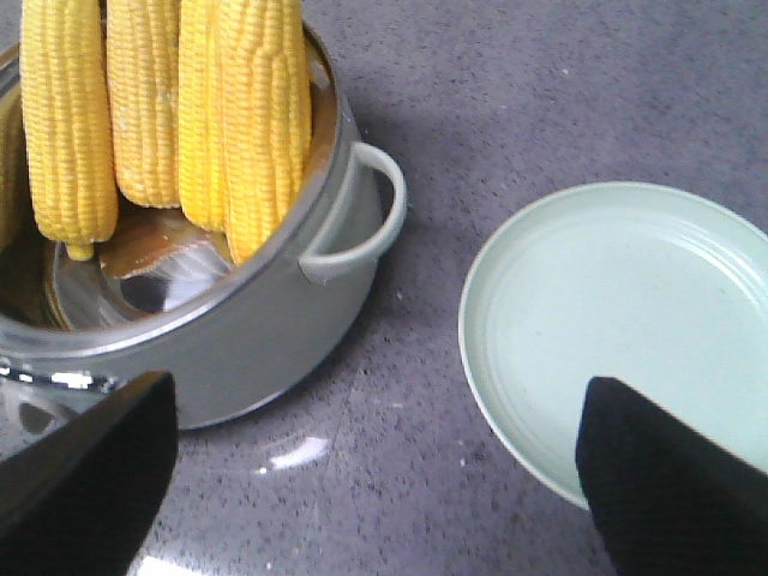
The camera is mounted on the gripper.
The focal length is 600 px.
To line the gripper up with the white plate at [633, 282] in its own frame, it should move 6.1 inches to the right and 2.7 inches down.
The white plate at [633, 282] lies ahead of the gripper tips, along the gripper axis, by 9.3 inches.
